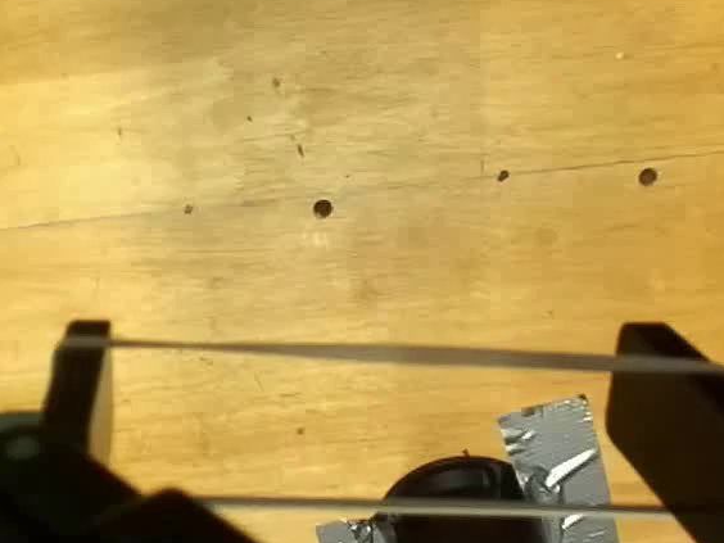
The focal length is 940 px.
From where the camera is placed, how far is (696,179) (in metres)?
0.496

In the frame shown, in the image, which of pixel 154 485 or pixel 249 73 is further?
pixel 154 485

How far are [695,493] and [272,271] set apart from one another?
365 millimetres

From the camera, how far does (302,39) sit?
0.448 metres

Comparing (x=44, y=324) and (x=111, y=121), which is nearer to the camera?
(x=111, y=121)

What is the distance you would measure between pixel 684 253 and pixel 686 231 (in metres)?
0.012

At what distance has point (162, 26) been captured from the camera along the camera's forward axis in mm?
439

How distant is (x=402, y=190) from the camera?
0.485 m

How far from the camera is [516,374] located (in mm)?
536

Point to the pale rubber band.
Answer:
[348,353]

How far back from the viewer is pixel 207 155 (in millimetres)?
468

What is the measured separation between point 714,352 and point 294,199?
236mm

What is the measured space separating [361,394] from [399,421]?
2.8 cm

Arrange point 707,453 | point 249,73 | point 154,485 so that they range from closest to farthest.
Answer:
point 707,453 < point 249,73 < point 154,485

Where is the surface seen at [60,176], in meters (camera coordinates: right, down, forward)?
(-0.154, -0.049, 0.466)

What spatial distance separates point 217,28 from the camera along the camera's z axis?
1.451 feet

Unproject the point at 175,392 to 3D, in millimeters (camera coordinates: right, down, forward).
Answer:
(-105, 69, 526)

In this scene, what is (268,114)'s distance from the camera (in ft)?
1.516
